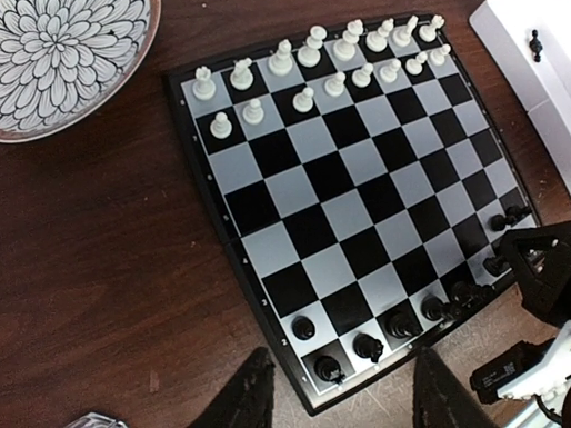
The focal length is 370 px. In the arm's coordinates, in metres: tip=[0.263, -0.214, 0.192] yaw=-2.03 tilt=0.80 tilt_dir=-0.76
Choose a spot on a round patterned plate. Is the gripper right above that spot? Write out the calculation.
Round patterned plate: at (68, 19)
Going straight down, the gripper lands at: (274, 322)
Gap right in the picture ≈ -0.213 m
Gap up in the picture ≈ 0.234 m
Picture right, in the arm's axes = (cos(yaw), sin(yaw)) = (cos(-2.03), sin(-2.03)) = (-0.443, -0.896)
Picture up, in the arm's axes = (-sin(yaw), cos(yaw)) = (0.896, -0.443)
Move = gap right × picture right + gap up × picture up = -0.213 × (-0.443, -0.896) + 0.234 × (0.896, -0.443) = (0.304, 0.087) m
Goal = tip + move = (0.263, -0.214) + (0.304, 0.087) = (0.567, -0.127) m
Length of the move = √(0.304² + 0.087²) = 0.316 m
Lined up (within 0.02 m)? 0.316 ≥ 0.02, so no
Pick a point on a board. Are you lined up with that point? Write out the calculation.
Board: at (351, 206)
Going straight down, the gripper lands at: (274, 322)
Gap right in the picture ≈ 0.056 m
Gap up in the picture ≈ 0.088 m
Picture right, in the arm's axes = (cos(yaw), sin(yaw)) = (cos(-2.03), sin(-2.03)) = (-0.443, -0.896)
Picture up, in the arm's axes = (-sin(yaw), cos(yaw)) = (0.896, -0.443)
Move = gap right × picture right + gap up × picture up = 0.056 × (-0.443, -0.896) + 0.088 × (0.896, -0.443) = (0.054, -0.089) m
Goal = tip + move = (0.263, -0.214) + (0.054, -0.089) = (0.317, -0.303) m
Length of the move = √(0.054² + (-0.089)²) = 0.104 m
Lined up (within 0.02 m)? 0.104 ≥ 0.02, so no
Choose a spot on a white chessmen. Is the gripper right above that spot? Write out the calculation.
White chessmen: at (310, 56)
Going straight down, the gripper lands at: (274, 322)
Gap right in the picture ≈ 0.017 m
Gap up in the picture ≈ 0.210 m
Picture right, in the arm's axes = (cos(yaw), sin(yaw)) = (cos(-2.03), sin(-2.03)) = (-0.443, -0.896)
Picture up, in the arm's axes = (-sin(yaw), cos(yaw)) = (0.896, -0.443)
Move = gap right × picture right + gap up × picture up = 0.017 × (-0.443, -0.896) + 0.210 × (0.896, -0.443) = (0.181, -0.108) m
Goal = tip + move = (0.263, -0.214) + (0.181, -0.108) = (0.444, -0.322) m
Length of the move = √(0.181² + (-0.108)²) = 0.211 m
Lined up (within 0.02 m)? 0.211 ≥ 0.02, so no
